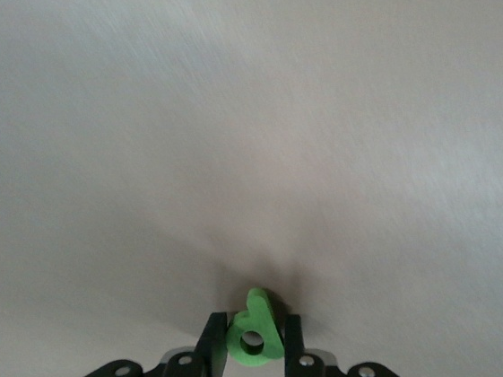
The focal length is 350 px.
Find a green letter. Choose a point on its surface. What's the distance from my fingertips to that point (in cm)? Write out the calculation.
Where the fingertips would meet: at (254, 347), depth ≈ 16.4 cm
Green letter: at (253, 330), depth ≈ 15.0 cm
Forward = object depth - fingertip depth = 15.0 - 16.4 = -1.4 cm
Right of the fingertips ≈ 0.0 cm
Down from the fingertips ≈ -1.3 cm
Total distance = √(forward² + right² + down²) = √((-1.4)² + 0.0² + (-1.3)²) = 1.9 cm
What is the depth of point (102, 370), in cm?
11.1
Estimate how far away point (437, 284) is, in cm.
15.1
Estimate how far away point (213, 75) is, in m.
0.14
